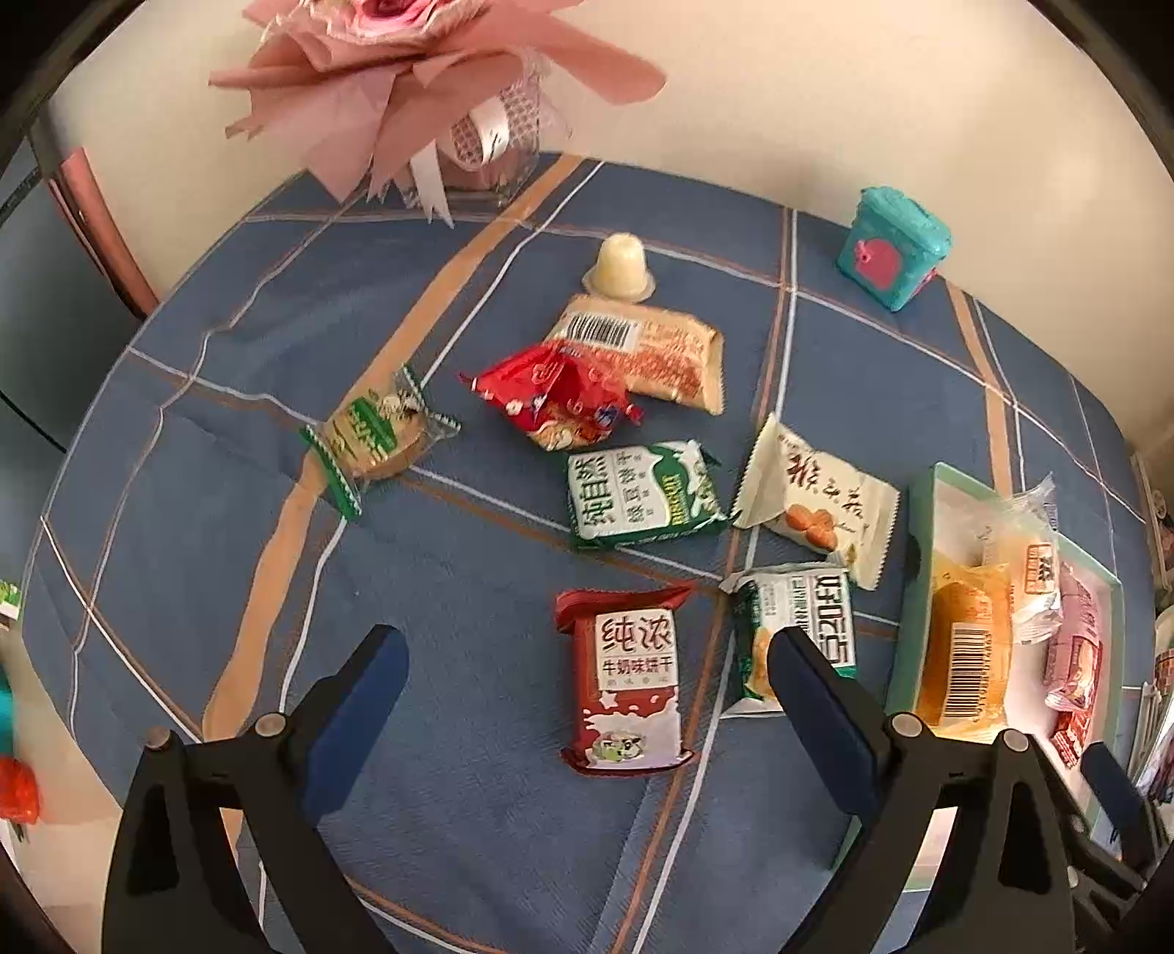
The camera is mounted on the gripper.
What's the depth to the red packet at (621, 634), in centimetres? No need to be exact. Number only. 17
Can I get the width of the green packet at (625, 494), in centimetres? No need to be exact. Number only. 4
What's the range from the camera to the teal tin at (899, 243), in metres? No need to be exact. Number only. 0.24
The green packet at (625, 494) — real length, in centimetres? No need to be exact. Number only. 6
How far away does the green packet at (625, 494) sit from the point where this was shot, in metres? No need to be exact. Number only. 0.20
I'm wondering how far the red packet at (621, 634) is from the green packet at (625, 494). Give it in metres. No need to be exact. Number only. 0.06
